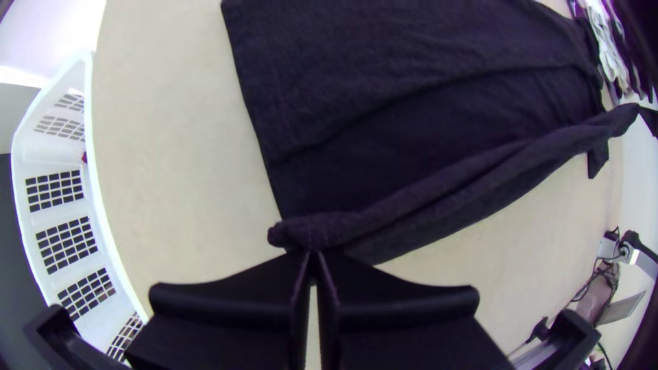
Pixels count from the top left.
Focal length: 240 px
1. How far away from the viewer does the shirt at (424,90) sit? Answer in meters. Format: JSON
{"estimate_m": 0.170}
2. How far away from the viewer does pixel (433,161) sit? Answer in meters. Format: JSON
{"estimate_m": 0.183}
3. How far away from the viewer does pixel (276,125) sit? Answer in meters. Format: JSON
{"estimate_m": 0.176}
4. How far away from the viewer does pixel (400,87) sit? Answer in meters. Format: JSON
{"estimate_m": 0.169}
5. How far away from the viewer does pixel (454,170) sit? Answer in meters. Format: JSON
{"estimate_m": 0.182}
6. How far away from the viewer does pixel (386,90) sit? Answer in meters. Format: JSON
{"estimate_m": 0.169}
